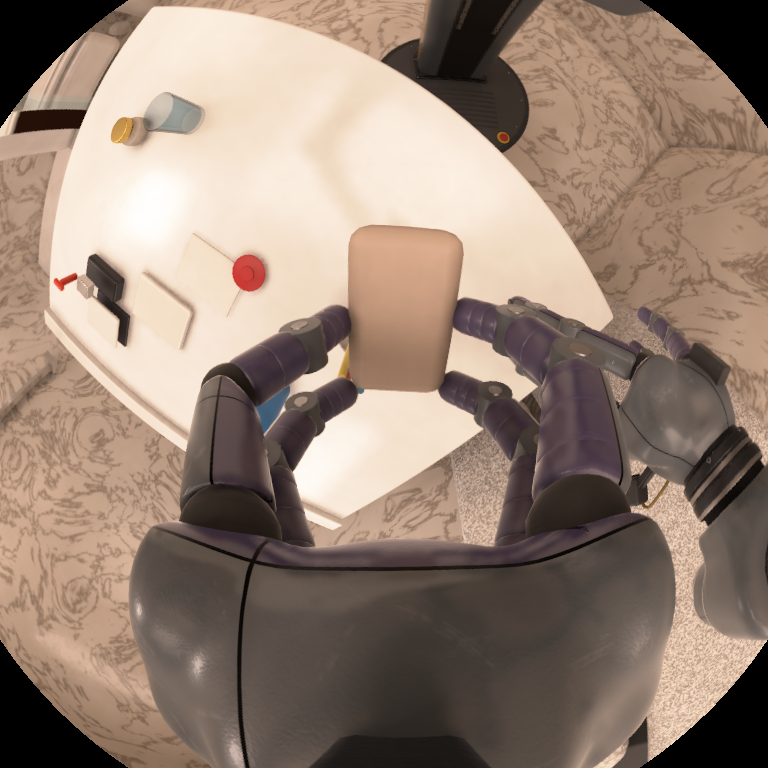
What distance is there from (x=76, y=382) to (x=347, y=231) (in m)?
2.15

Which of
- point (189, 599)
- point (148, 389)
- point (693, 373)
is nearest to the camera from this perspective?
point (189, 599)

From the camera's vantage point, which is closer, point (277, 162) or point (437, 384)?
point (437, 384)

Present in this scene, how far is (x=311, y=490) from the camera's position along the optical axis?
0.73m

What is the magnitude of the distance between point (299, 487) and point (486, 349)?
60.4 centimetres

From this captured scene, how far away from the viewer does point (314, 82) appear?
0.22 meters

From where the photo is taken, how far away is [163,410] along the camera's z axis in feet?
1.93

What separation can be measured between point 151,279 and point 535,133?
5.070ft

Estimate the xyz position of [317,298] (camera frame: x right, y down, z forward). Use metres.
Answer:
(-0.107, -0.137, 0.423)

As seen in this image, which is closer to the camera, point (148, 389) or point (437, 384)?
point (437, 384)

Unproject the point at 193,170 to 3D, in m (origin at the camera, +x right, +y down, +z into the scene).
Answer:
(-0.315, -0.353, 0.285)

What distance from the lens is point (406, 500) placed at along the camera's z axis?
1.10 m

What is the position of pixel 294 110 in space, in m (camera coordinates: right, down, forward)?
(-0.130, -0.396, 0.248)

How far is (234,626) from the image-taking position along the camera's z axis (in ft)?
0.07

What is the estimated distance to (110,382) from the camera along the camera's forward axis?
0.51 m

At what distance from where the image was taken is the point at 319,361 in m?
0.12

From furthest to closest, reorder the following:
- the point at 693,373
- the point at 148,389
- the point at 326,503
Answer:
the point at 326,503 > the point at 148,389 > the point at 693,373

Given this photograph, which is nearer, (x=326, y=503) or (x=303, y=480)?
(x=303, y=480)

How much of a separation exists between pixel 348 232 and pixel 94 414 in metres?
1.99

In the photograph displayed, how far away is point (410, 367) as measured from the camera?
0.472ft

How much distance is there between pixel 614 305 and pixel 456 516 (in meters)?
0.85

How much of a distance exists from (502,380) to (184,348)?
0.65 metres

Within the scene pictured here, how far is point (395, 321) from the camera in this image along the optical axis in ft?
0.43
